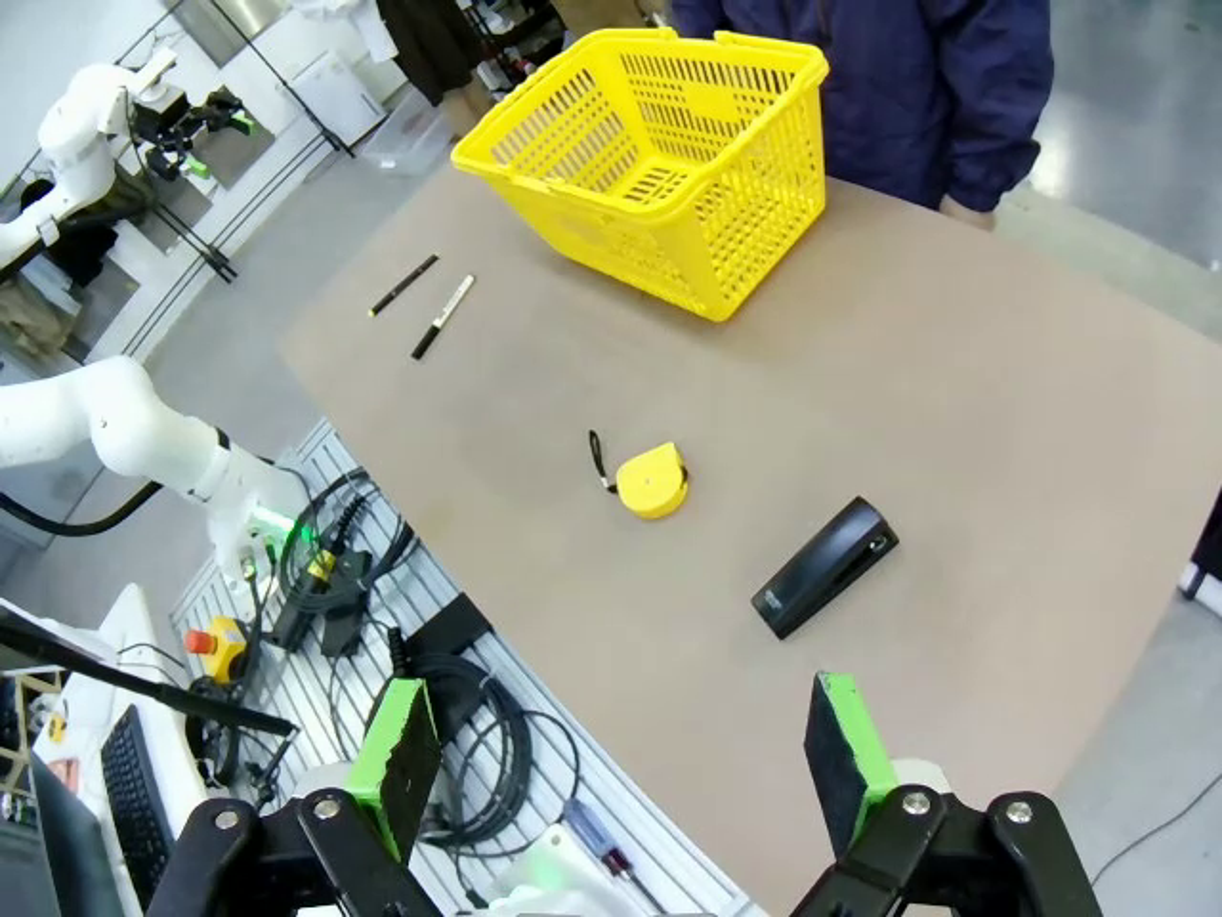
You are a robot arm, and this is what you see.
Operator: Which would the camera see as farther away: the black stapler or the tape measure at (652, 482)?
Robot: The tape measure.
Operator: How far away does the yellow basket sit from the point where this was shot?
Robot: 825 mm.
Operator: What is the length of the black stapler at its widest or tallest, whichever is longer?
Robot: 110 mm.
